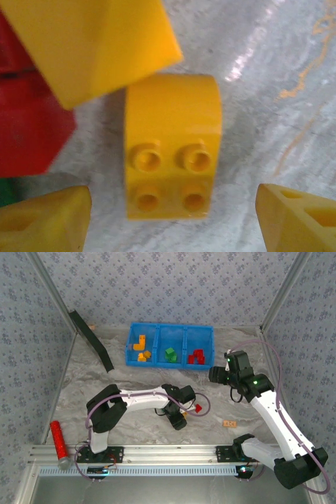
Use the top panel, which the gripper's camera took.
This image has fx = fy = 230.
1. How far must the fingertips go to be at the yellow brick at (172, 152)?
2.8 cm
